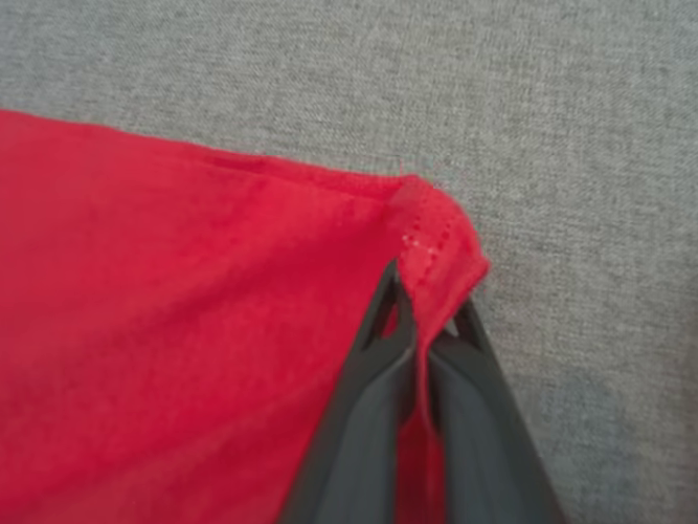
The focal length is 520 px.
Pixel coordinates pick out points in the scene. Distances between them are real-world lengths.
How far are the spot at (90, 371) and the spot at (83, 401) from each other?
0.6 centimetres
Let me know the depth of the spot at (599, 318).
10.4 centimetres
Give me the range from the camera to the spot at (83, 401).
11.0 centimetres
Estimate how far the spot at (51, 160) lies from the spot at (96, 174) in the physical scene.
1.3 centimetres
